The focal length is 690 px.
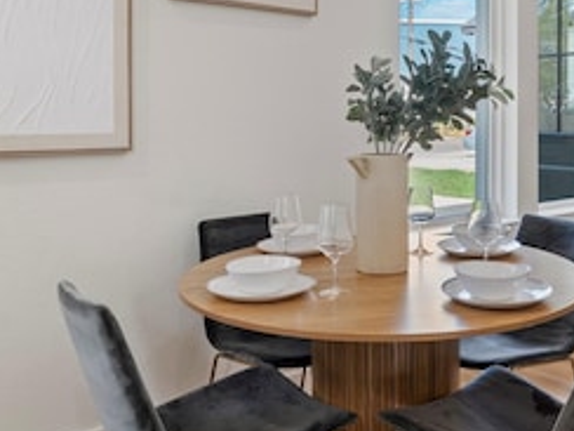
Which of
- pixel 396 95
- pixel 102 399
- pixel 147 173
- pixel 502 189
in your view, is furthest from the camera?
pixel 502 189

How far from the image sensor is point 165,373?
2653 mm

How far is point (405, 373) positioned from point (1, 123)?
1410 mm

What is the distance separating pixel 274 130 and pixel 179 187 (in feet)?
1.43

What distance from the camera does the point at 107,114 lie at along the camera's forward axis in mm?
2373

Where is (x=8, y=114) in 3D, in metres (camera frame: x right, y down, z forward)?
(-0.83, -0.32, 2.24)

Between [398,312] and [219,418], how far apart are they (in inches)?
21.5

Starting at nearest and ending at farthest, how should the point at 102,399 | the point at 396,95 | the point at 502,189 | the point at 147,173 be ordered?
the point at 102,399 < the point at 396,95 < the point at 147,173 < the point at 502,189

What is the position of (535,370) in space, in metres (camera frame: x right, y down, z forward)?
(1.17, 0.72, 3.22)

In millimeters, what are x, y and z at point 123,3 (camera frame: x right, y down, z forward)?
(-534, -717, 2345)

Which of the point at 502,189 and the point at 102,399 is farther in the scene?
the point at 502,189

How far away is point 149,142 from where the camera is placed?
249cm

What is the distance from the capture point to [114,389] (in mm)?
1490

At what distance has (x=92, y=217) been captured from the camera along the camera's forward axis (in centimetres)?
243

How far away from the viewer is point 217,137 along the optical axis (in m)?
2.63

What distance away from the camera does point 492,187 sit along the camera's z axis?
366 cm

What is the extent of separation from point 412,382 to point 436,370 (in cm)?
7

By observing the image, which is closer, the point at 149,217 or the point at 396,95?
the point at 396,95

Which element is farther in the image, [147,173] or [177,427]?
[147,173]

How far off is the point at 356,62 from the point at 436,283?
1373 millimetres

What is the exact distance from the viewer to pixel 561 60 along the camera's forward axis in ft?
13.1

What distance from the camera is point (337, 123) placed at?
2891 mm

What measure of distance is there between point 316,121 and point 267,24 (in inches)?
17.5
